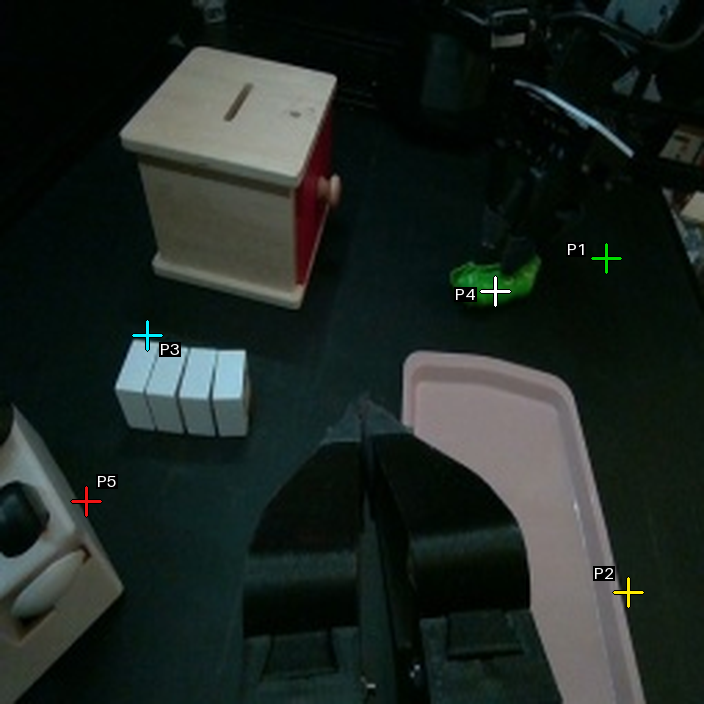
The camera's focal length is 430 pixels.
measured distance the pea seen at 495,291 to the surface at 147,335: 0.322 m
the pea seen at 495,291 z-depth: 0.414 m
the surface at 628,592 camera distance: 0.296 m
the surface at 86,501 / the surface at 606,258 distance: 0.539 m
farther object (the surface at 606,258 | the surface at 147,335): The surface at 606,258
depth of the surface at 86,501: 0.303 m
